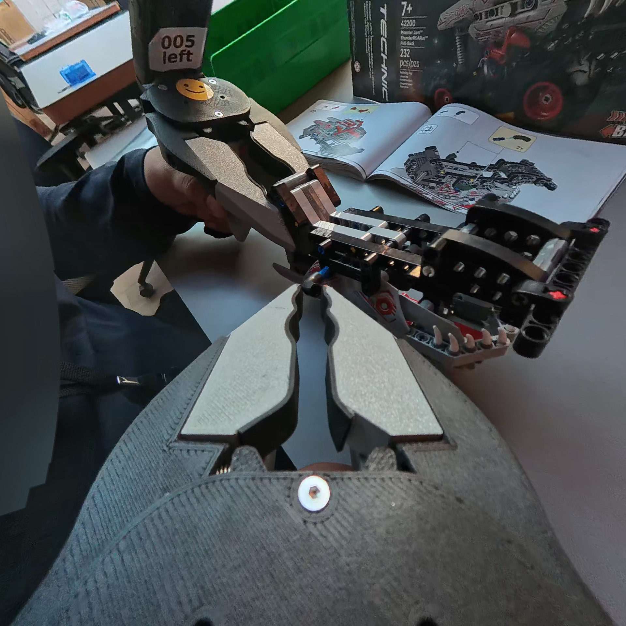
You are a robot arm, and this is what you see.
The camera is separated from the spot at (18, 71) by 226.9 cm.
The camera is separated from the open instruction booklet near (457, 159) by 26.0 cm.
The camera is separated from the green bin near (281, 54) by 37.7 cm.
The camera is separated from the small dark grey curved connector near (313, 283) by 14.6 cm.
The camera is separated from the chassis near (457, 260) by 10.8 cm.
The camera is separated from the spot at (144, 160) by 23.3 cm.
